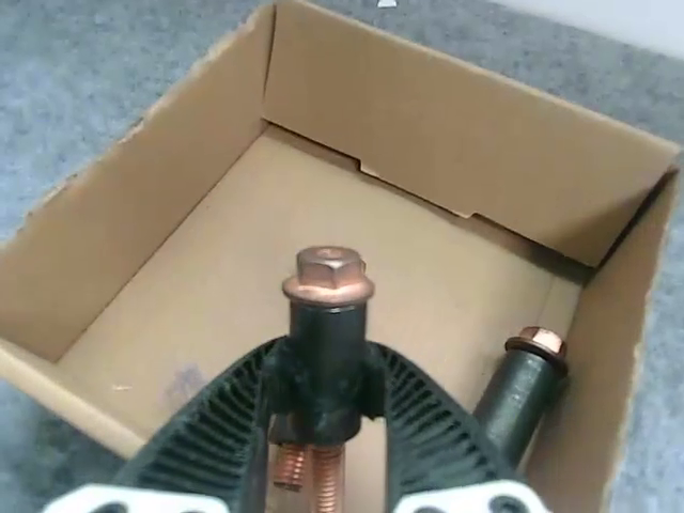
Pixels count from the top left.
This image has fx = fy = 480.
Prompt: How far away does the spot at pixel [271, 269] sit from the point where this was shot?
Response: Approximately 18.0 cm.

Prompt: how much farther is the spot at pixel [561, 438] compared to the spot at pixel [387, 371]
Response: Approximately 3.2 cm.

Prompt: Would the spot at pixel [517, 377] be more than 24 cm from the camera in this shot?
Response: No.

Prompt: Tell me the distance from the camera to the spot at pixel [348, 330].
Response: Approximately 10.1 cm.

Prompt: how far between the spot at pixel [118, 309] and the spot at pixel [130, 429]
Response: Approximately 7.2 cm.

